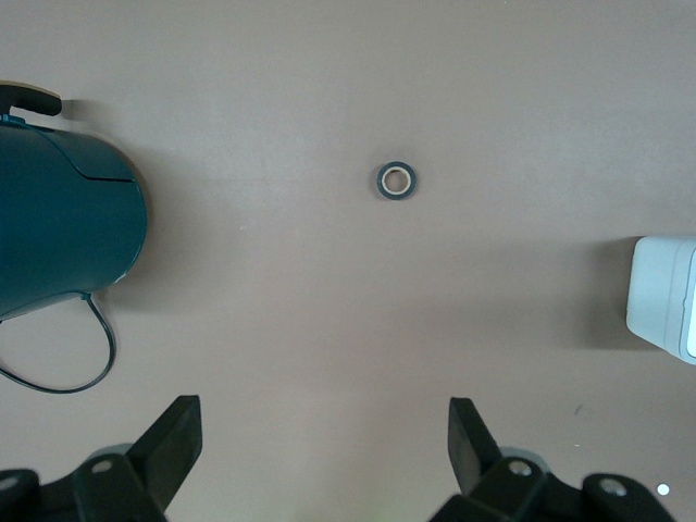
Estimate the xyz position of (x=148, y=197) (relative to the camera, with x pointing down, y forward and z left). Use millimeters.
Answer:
(-100, 613, 296)

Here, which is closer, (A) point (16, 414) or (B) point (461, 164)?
(B) point (461, 164)

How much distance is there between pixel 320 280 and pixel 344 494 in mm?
348

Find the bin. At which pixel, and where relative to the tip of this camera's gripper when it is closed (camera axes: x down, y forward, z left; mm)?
(666, 299), offset (-21, 343, -393)

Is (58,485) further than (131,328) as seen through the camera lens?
No

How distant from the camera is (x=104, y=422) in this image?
67.0 centimetres

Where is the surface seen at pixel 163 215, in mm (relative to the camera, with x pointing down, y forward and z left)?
(-73, 616, 275)

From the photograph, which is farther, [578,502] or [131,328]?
[131,328]

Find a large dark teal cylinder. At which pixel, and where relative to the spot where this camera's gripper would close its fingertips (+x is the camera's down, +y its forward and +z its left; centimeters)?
(61, 218), offset (-11.3, 28.0, 29.8)

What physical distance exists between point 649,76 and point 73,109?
79.8 cm

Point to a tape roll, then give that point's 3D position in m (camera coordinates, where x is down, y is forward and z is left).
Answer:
(396, 182), at (-0.117, 0.592, -0.063)

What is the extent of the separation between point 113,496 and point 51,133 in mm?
562

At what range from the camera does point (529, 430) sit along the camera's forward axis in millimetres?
637

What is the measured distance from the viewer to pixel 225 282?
62.6 centimetres

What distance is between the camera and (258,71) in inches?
22.81

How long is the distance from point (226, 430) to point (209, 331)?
0.16 metres

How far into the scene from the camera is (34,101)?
53.3 cm

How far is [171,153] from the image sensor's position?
60.2 cm

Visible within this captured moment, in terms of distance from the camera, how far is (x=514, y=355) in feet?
2.04

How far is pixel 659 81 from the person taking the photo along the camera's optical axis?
1.829 feet
